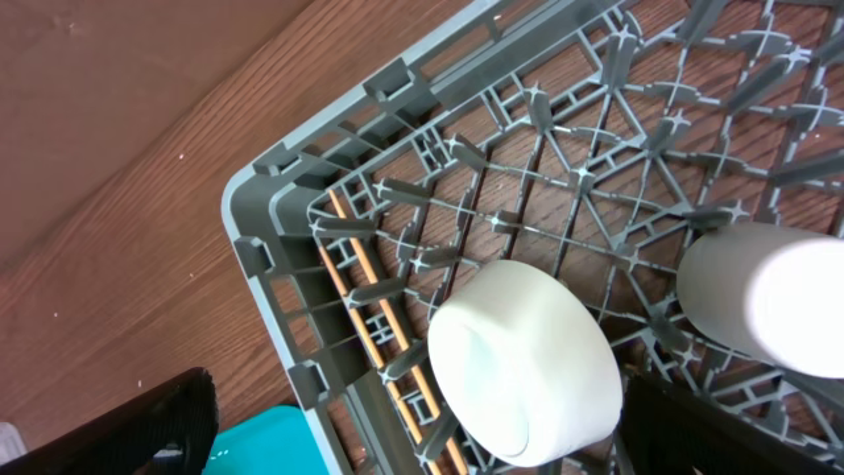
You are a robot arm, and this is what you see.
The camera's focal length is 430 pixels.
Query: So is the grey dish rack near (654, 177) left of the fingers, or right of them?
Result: Right
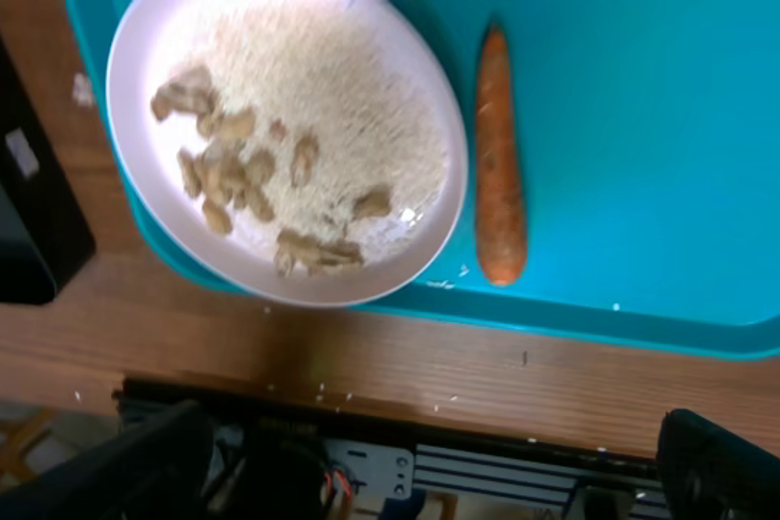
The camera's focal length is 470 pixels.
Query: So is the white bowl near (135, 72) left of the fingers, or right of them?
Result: Left
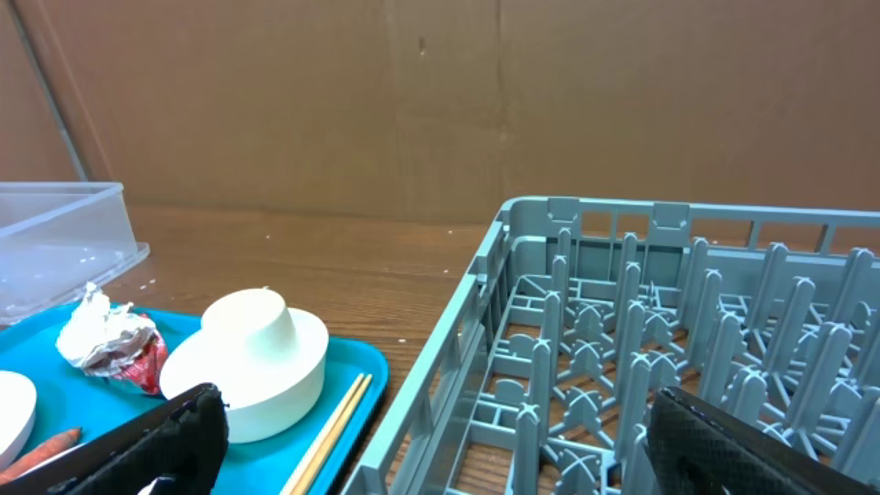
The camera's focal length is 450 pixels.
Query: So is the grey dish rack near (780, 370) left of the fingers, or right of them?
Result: Right
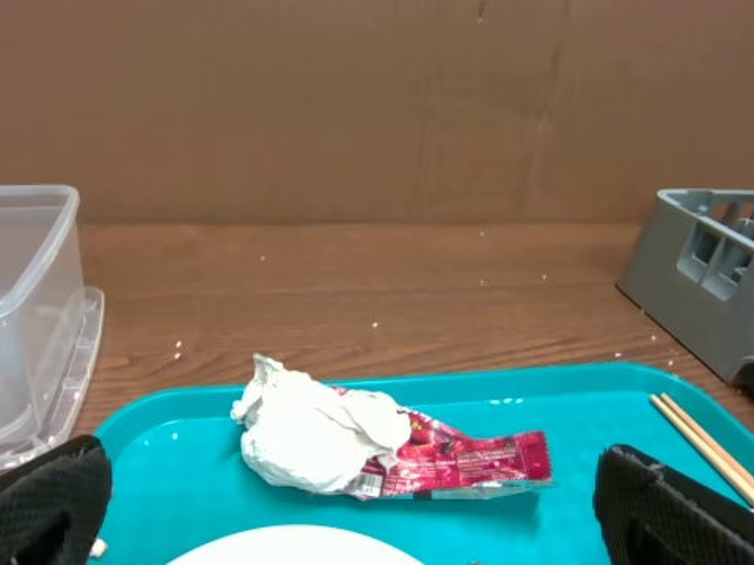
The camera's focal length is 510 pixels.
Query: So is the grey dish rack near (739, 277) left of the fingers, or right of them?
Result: Right
